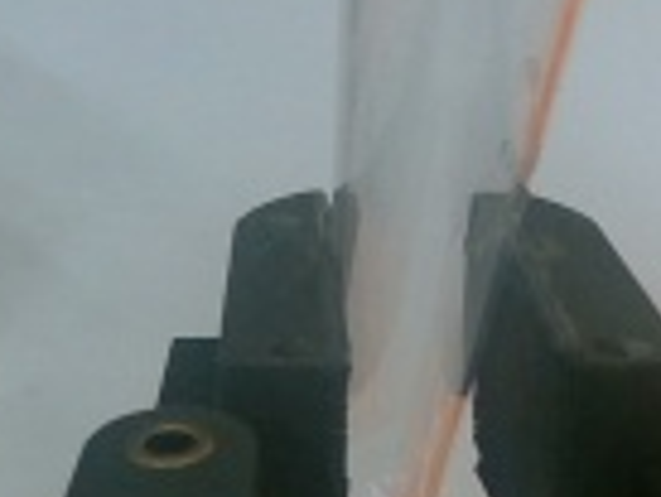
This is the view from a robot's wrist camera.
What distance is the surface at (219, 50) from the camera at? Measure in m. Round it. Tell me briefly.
Seen from the camera, the surface at (219, 50) lies at a depth of 0.40 m.
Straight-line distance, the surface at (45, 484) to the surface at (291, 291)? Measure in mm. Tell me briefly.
Between the surface at (45, 484) and the surface at (291, 291), the distance is 206 mm.
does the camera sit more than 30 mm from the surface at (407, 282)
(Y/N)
Y
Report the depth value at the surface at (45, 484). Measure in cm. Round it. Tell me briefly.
The distance between the lens and the surface at (45, 484) is 27 cm.
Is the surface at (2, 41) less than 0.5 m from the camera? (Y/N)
Y
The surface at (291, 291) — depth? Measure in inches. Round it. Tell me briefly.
Seen from the camera, the surface at (291, 291) lies at a depth of 3 in.
